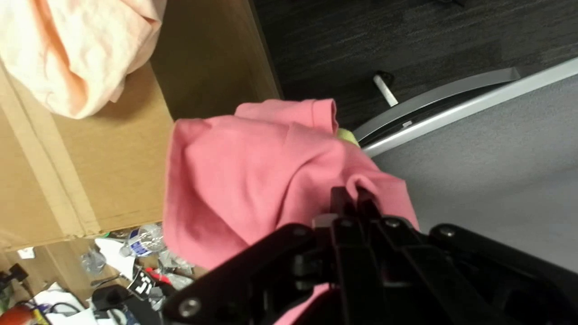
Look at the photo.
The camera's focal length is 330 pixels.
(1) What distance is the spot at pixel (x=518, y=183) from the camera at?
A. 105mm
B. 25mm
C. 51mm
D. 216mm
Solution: D. 216mm
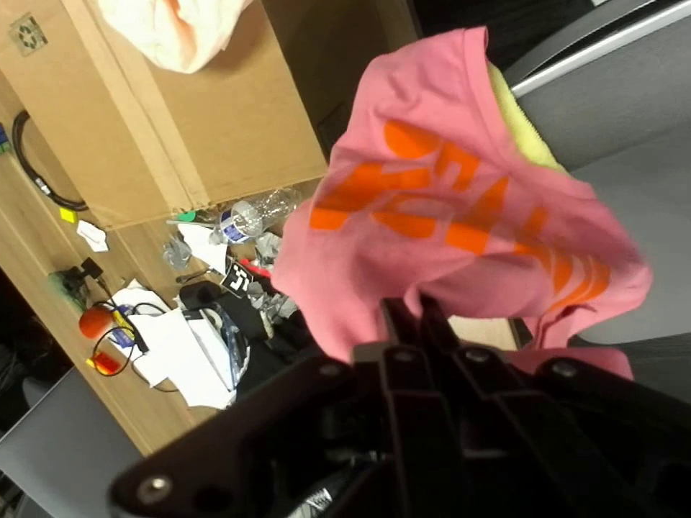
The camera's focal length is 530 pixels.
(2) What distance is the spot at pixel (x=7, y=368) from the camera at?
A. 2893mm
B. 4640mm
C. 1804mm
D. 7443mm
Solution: A. 2893mm
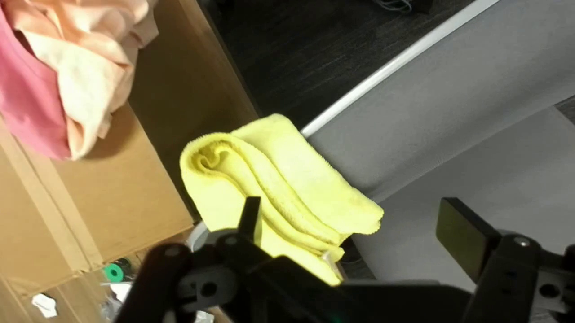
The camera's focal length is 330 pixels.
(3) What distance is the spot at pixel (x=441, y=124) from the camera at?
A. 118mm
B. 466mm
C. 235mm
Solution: C. 235mm
